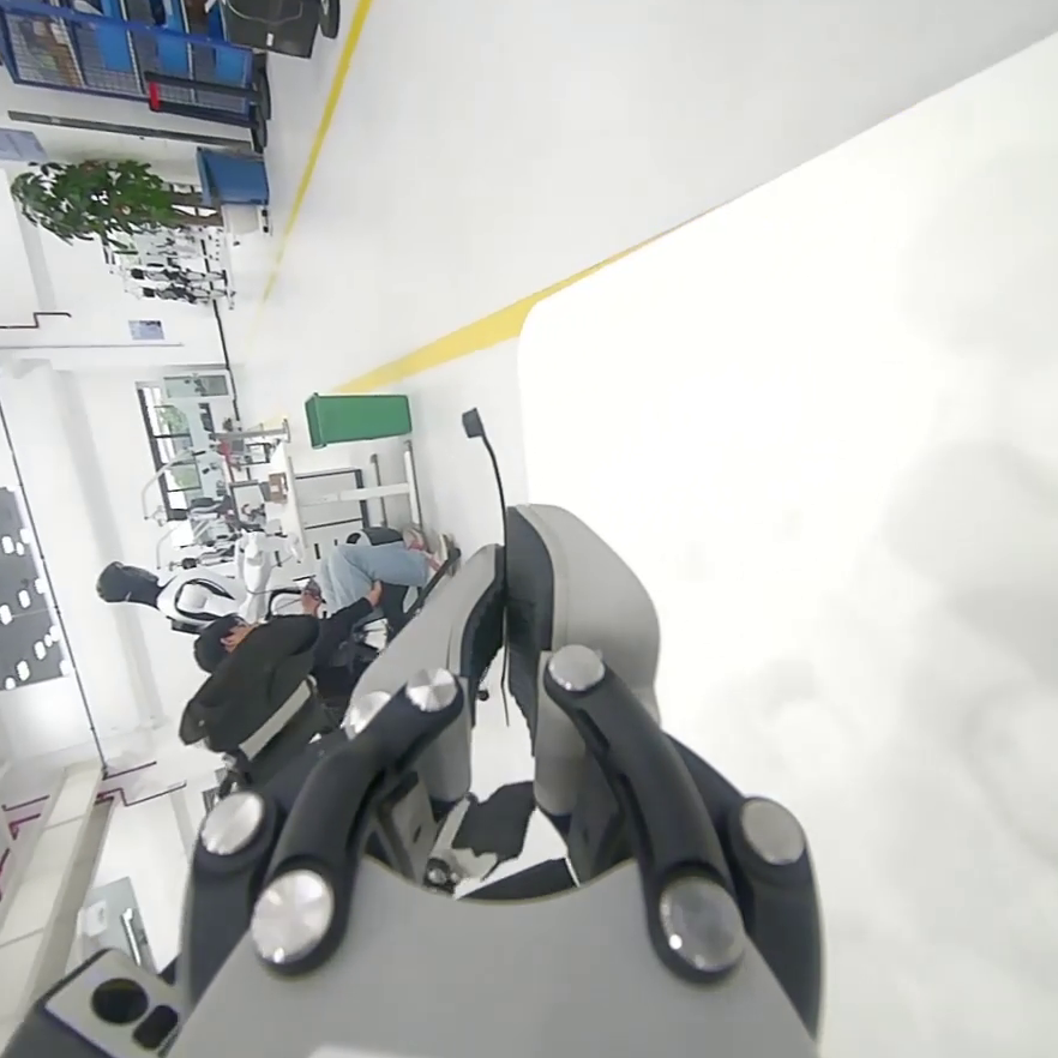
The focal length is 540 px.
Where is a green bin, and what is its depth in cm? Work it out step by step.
Position in the image: (336, 420)
Endpoints: (308, 422), (408, 407)
Apparent size = √((408 − 308)² + (422 − 407)²) = 101 px
Real size ≈ 46.2 cm
Distance = focal length × real size ÷ apparent size = 540 × 46.2 ÷ 101 = 247.0 cm
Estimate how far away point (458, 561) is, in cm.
242.3
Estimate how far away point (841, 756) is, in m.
0.280
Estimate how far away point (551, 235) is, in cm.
149.9
